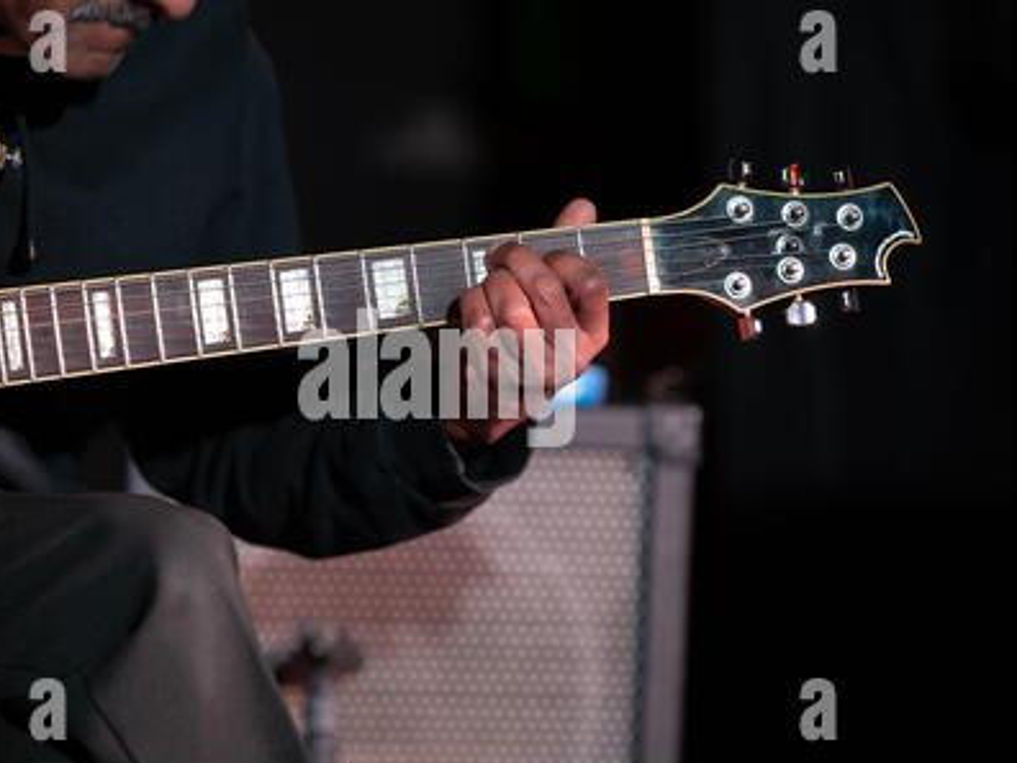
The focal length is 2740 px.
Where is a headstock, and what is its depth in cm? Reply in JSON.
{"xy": [782, 245], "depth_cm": 155.0}
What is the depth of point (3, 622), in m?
1.339
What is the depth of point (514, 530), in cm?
195.4
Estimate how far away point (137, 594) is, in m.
1.329
